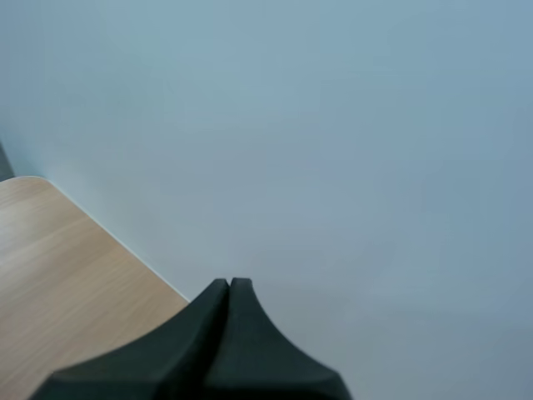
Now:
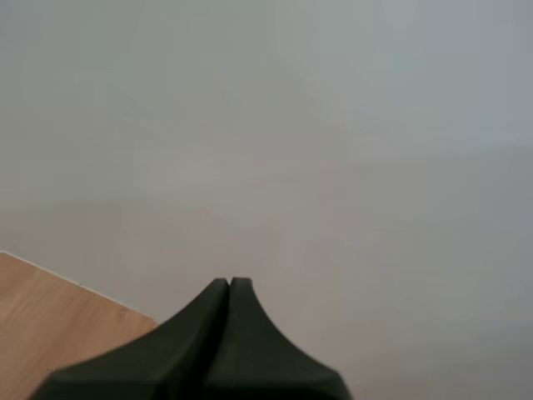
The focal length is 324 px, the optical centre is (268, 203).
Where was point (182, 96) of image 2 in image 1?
[506, 211]
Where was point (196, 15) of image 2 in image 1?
out of view
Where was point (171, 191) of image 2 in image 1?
[417, 307]
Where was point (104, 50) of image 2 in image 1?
[402, 141]
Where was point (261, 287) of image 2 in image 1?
out of view
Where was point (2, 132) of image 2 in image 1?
[225, 201]
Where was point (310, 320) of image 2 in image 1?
out of view
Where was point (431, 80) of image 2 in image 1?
out of view
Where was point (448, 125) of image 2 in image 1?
out of view
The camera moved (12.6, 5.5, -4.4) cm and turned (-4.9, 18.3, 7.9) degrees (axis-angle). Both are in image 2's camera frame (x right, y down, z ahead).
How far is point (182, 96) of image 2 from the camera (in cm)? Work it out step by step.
Same point in image 1: (506, 211)
Lens distortion: small
Without the rotation = (506, 211) rotated by (4.9, -18.3, -7.9) degrees = (372, 163)
Shift in x = 372 − 182 = 190 px
Pixels from centre = 372 − 268 = 104 px
Depth = (focal length × move right − pixels from centre × move ahead) / shift = (324 × 12.6 − 104 × (-4.4)) / 190 = (4082.4 − (-457.6)) / 190 = 4540 / 190 = 23.9 cm
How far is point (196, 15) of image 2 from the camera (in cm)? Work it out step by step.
Same point in image 1: out of view, so can't triangulate
Depth ≈ 20.0 cm
